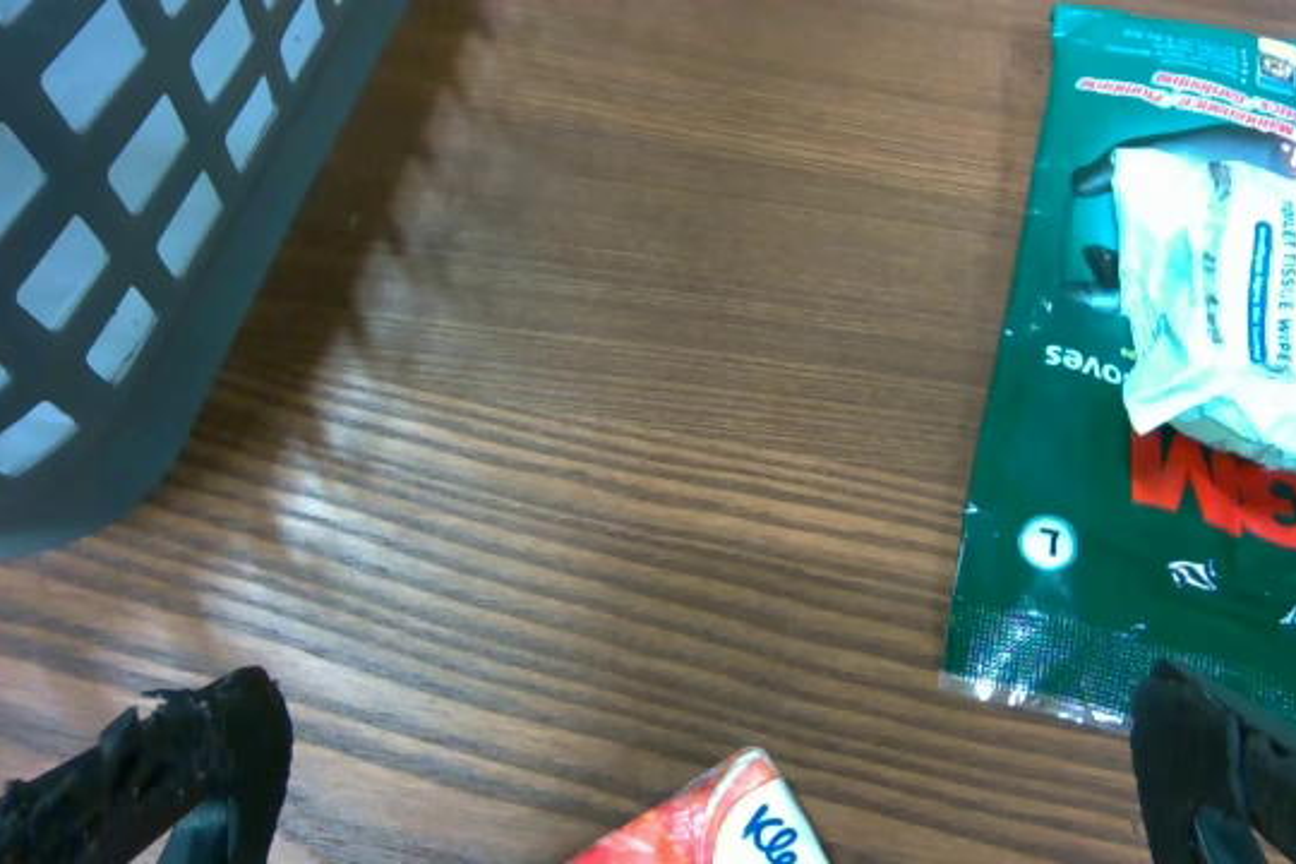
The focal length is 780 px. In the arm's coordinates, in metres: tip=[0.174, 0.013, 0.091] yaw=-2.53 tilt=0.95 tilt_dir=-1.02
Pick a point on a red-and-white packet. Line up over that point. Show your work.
Red-and-white packet: pixel (730, 824)
Spot straight below the gripper: (686, 777)
Gap right in the image ≈ 0.010 m
Gap up in the image ≈ -0.010 m
Image right, in the arm's axes = (cos(yaw), sin(yaw)) = (cos(-2.53), sin(-2.53)) = (-0.819, -0.574)
Image up, in the arm's axes = (-sin(yaw), cos(yaw)) = (0.574, -0.819)
Move = gap right × image right + gap up × image up = 0.010 × (-0.819, -0.574) + (-0.010) × (0.574, -0.819) = (-0.014, 0.002) m
Target = tip + move = (0.174, 0.013) + (-0.014, 0.002) = (0.160, 0.015) m
Length of the move = √((-0.014)² + 0.002²) = 0.014 m
Lined up to begin with (within 0.02 m)? 0.014 < 0.02, so yes
